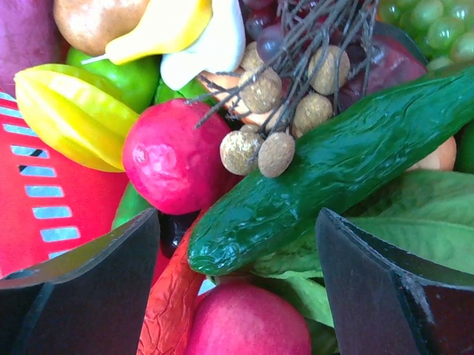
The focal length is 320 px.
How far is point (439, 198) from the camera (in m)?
0.142
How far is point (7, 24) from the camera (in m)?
0.188
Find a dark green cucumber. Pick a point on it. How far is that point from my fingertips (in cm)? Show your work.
Where the fingertips would meet: pixel (237, 214), depth ≈ 15.0 cm
Dark green cucumber: pixel (356, 151), depth ≈ 14.1 cm
Forward = object depth − fingertip depth = 14.1 − 15.0 = -0.9 cm
Right of the fingertips ≈ 5.3 cm
Down from the fingertips ≈ -2.8 cm
Straight-line distance = √(forward² + right² + down²) = √((-0.9)² + 5.3² + (-2.8)²) = 6.1 cm
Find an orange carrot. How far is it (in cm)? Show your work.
Location: (173, 293)
Edge pixels: (157, 279), (198, 290)
Size in pixels = √((198 − 157)² + (290 − 279)²) = 42 px
True size ≈ 2.4 cm
Distance from the camera = focal length × true size ÷ size in pixels = 320 × 2.4 ÷ 42 = 18.3 cm
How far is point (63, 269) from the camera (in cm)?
7.9
